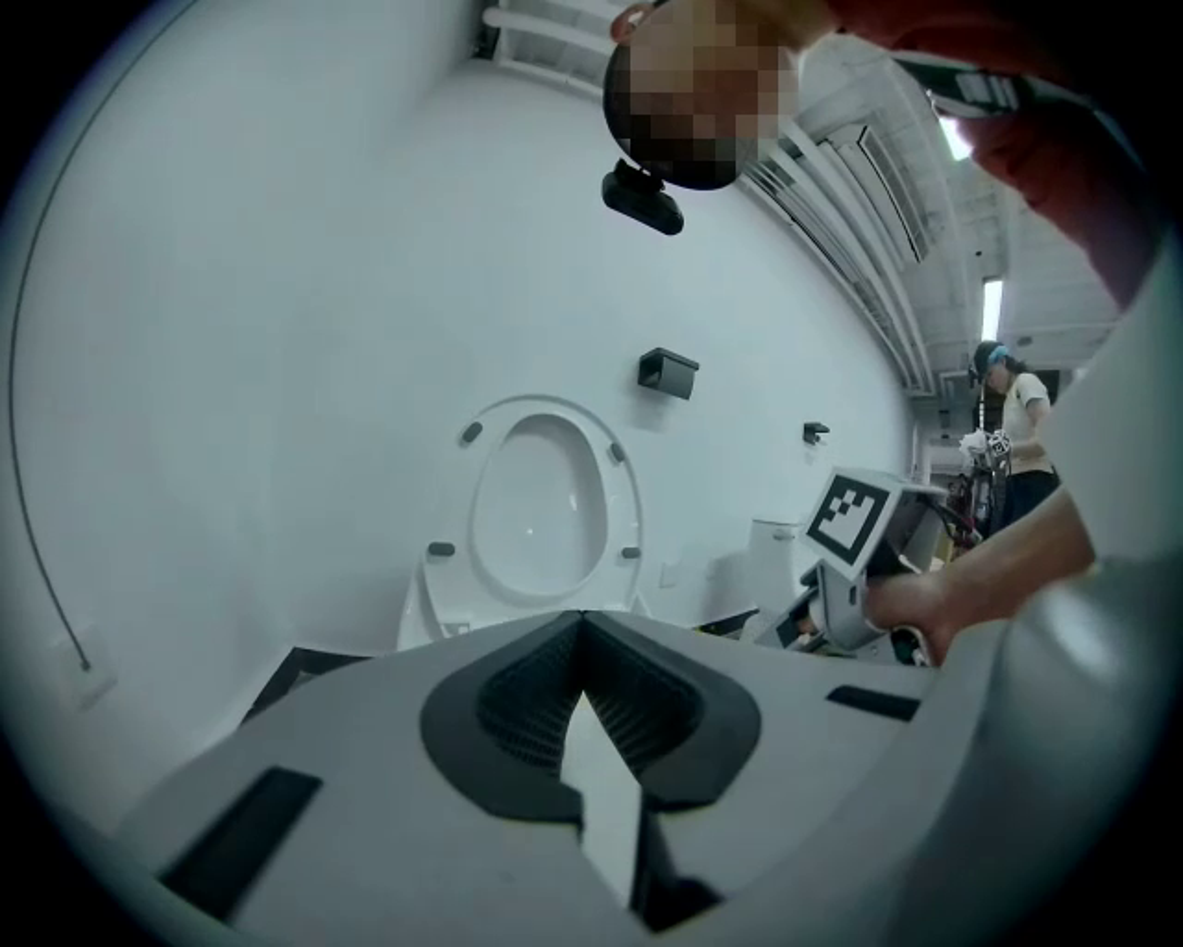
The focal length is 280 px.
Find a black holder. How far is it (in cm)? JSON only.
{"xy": [668, 372], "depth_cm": 75.5}
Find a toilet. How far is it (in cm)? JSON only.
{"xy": [540, 531], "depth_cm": 45.0}
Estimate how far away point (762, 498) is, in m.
1.104
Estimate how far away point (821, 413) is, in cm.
130.1
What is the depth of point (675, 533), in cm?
92.4
